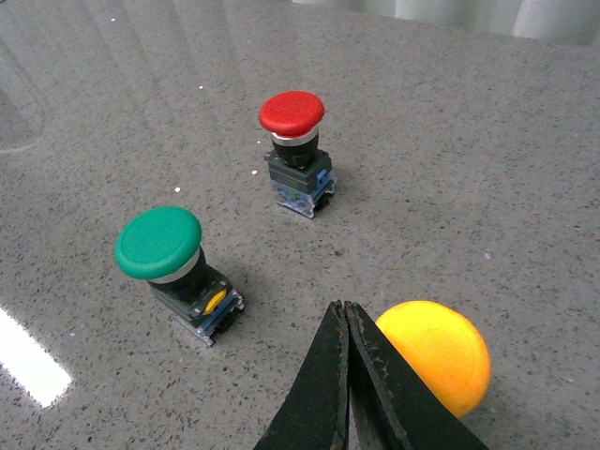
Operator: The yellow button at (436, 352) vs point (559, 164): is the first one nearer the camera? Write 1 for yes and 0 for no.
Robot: 1
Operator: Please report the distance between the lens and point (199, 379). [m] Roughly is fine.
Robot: 0.20 m
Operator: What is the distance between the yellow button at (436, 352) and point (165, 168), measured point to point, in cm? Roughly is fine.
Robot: 27 cm
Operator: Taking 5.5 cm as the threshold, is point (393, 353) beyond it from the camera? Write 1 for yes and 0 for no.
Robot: 1
